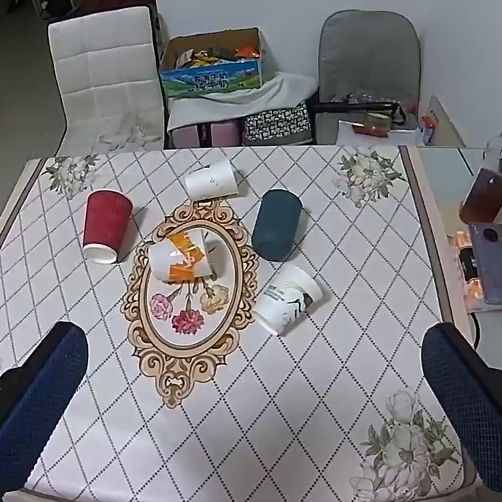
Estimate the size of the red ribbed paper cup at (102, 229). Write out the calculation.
Actual size ≈ 13.1 cm
Edge pixels: (93, 261), (114, 190)
Size in the image = √((114 − 93)² + (261 − 190)²) = 74 px
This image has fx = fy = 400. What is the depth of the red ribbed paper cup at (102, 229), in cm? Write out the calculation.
Depth = focal length × actual size / size in the image = 400 × 13.1 / 74 = 70.8 cm
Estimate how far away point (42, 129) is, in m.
2.24
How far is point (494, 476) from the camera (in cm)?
6.2
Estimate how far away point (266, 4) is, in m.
1.34
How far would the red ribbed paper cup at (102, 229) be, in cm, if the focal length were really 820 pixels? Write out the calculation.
Depth = focal length × actual size / size in the image = 820 × 13.1 / 74 = 145.2 cm
